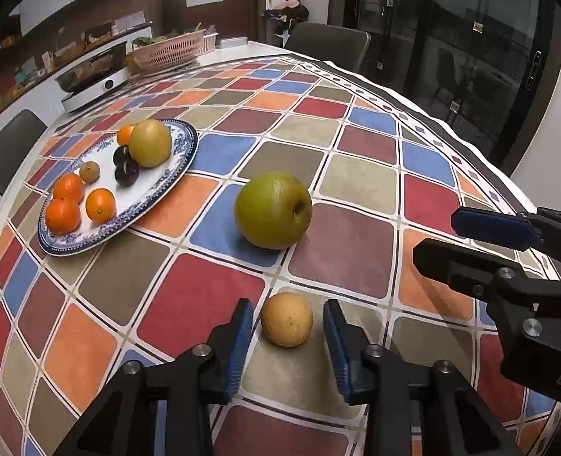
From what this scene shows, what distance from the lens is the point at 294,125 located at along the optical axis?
0.270m

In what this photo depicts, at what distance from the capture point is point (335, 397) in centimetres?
10.1

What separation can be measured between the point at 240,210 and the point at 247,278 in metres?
0.043

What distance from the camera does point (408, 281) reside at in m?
0.144

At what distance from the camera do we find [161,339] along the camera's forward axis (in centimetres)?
12.1

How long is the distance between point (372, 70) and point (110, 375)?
75.75 inches

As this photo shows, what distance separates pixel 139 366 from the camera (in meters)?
0.063

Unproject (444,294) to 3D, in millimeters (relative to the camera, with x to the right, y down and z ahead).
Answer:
(115, 45, 136)

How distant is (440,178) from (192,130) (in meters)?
0.276

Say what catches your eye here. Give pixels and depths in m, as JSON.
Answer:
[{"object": "small yellow fruit", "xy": [286, 318], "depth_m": 0.109}, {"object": "yellow-green pear", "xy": [150, 142], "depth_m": 0.198}, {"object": "big green pear", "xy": [274, 210], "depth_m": 0.131}, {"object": "kiwi", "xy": [90, 172], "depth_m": 0.203}, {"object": "blue-and-white plate", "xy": [181, 151], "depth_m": 0.220}]

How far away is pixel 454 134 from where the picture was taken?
11.59 inches

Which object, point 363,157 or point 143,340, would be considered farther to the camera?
point 363,157

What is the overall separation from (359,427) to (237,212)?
0.142 m

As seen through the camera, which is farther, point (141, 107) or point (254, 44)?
point (254, 44)

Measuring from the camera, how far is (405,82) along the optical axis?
110.5 cm

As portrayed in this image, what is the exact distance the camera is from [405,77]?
43.06 inches

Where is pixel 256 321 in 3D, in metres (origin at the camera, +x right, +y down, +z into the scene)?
(-0.014, 0.053, 0.130)

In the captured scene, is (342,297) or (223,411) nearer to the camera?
(223,411)
